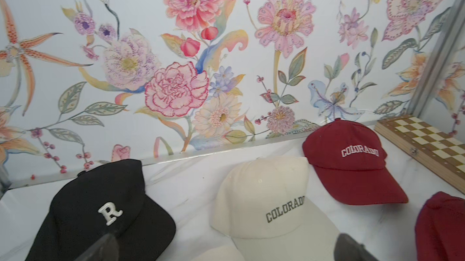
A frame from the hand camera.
1. In a left-right flipped copy of this image, is the gripper to the left or right of the cream fabric cap at x=283, y=234?
right
2. If image x increased to the left instead, would the x of the cream fabric cap at x=283, y=234 minus the x of the back black cap at x=102, y=203 be negative or positive?
negative
